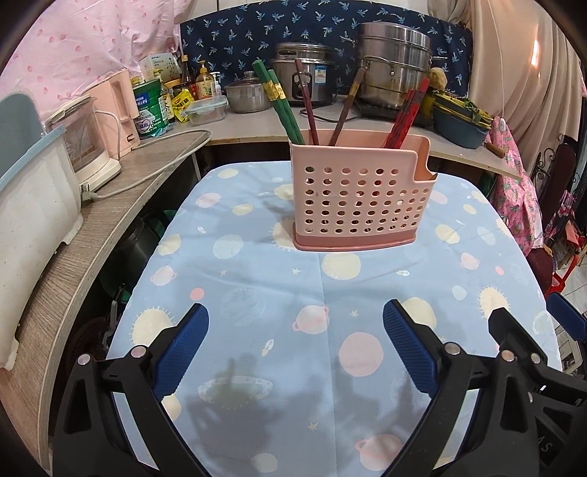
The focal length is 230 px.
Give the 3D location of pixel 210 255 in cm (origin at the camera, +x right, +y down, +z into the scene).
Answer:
(-11.9, 2.5, 30.3)

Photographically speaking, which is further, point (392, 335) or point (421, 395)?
point (421, 395)

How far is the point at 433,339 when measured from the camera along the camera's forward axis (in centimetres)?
7.2

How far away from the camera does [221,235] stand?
33.1cm

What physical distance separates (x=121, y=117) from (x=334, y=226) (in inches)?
24.34

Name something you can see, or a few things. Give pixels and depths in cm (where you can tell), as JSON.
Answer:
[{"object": "steel steamer pot", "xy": [393, 68], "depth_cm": 50.7}, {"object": "white appliance", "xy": [88, 143]}, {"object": "wooden side shelf", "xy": [73, 257]}, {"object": "blue planet-print cloth", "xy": [279, 294], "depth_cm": 25.9}, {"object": "pink perforated utensil holder", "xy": [358, 200], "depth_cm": 24.9}, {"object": "rice cooker", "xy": [305, 79]}]

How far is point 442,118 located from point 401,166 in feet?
2.023

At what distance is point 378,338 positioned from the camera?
8.39 inches

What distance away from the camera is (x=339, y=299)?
0.249 m

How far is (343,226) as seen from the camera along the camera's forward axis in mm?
278

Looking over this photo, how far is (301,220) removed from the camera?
277 millimetres

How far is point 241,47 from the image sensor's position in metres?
0.777

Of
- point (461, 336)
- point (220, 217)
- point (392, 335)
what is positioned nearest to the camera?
point (392, 335)

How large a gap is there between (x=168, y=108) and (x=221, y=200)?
637mm

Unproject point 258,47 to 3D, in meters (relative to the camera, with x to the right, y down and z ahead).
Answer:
(-0.170, -0.898, 0.775)

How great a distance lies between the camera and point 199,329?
0.098 m

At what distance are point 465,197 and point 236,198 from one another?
1.614ft

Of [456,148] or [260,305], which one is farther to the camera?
[456,148]
